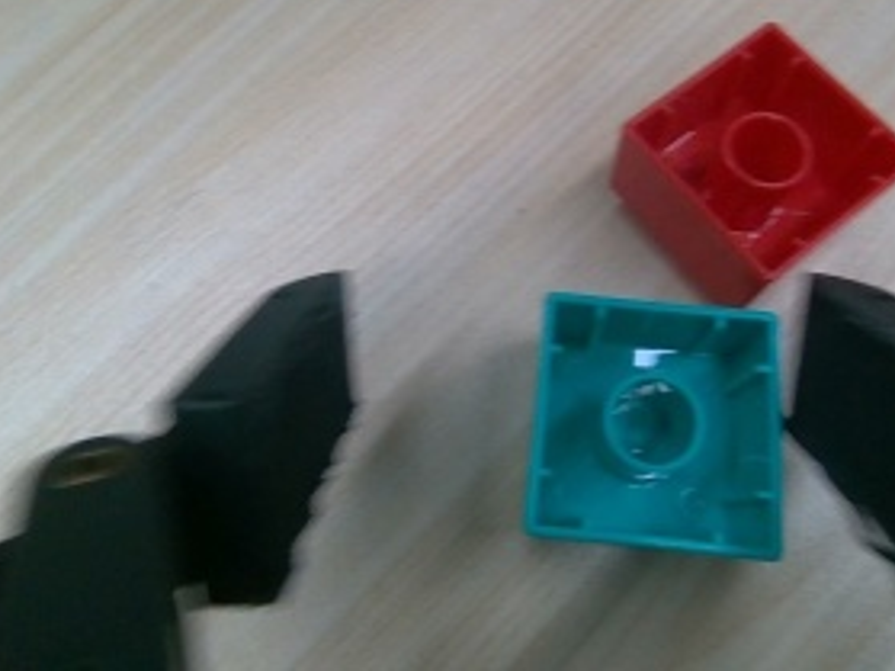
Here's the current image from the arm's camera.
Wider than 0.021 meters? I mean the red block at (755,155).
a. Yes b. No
a
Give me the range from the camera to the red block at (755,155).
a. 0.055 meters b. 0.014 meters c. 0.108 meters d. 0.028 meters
c
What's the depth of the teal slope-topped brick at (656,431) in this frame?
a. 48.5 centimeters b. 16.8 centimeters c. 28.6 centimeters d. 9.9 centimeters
d
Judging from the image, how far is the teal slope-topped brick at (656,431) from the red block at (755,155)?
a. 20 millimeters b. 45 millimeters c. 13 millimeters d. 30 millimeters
b
